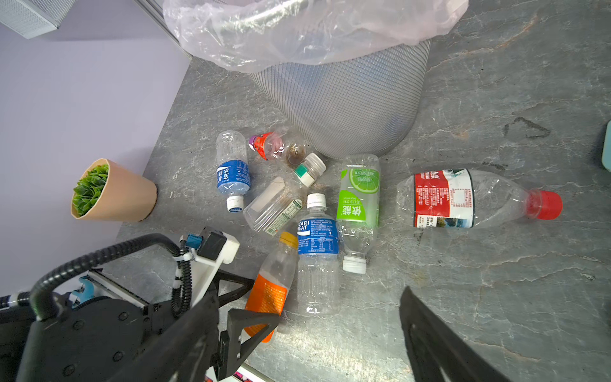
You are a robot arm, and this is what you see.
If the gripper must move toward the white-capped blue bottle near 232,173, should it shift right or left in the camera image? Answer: Left.
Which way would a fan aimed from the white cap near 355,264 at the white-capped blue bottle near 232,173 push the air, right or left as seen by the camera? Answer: Left.
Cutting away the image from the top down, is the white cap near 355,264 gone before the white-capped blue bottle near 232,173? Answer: No.
